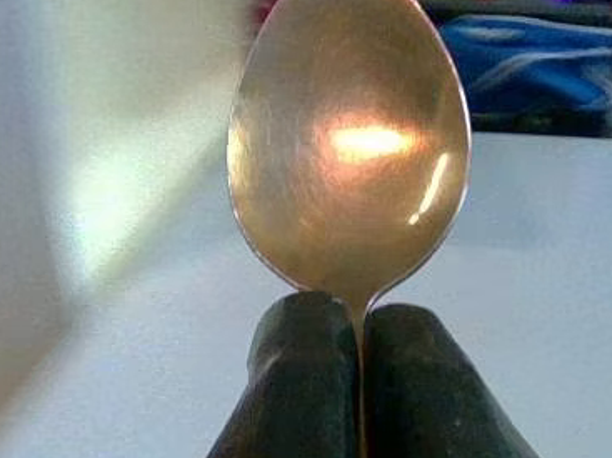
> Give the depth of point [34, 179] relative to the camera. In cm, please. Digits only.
37.1
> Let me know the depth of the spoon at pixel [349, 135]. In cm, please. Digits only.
11.9
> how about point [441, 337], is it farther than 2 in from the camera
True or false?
True
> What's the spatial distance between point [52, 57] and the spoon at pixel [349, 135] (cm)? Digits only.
30.5
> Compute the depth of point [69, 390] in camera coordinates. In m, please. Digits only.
0.339
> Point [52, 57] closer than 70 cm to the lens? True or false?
True
